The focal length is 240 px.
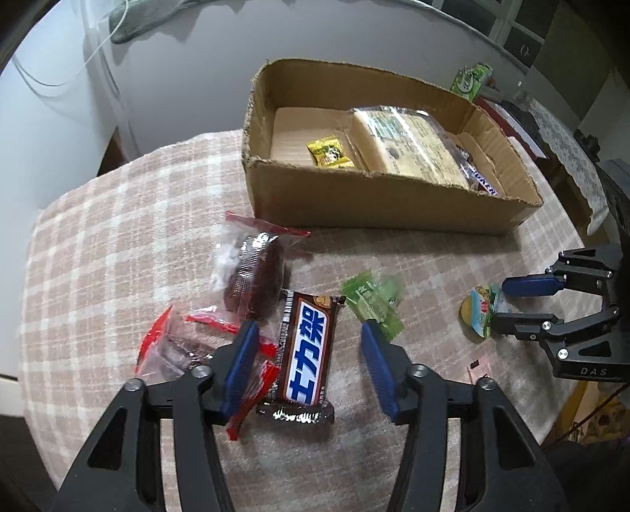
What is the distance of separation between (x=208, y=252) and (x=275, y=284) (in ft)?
0.186

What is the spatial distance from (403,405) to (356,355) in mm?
76

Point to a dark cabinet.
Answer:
[523,35]

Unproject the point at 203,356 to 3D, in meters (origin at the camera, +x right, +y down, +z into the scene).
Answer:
(-0.054, 0.047, 0.106)

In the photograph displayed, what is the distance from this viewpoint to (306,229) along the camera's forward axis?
0.169 meters

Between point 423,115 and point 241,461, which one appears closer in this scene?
point 241,461

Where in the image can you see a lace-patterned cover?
(567,145)

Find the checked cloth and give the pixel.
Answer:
[98, 244]

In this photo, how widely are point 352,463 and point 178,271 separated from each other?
0.166m

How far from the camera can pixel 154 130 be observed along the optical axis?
49.4cm

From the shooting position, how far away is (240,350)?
9.0 cm

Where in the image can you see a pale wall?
(189, 59)

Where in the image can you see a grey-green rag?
(130, 23)

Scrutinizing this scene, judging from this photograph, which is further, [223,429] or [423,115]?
[423,115]

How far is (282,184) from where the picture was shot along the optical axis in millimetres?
122

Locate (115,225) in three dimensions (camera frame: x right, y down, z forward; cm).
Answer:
(-16.5, -3.0, 15.4)

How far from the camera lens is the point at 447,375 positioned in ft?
0.437

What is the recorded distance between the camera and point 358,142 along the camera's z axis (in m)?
0.189

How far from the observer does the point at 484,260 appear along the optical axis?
0.584 ft

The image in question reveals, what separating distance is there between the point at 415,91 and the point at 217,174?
0.759 ft

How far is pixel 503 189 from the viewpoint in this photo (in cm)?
19.3

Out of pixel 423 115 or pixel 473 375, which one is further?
pixel 423 115
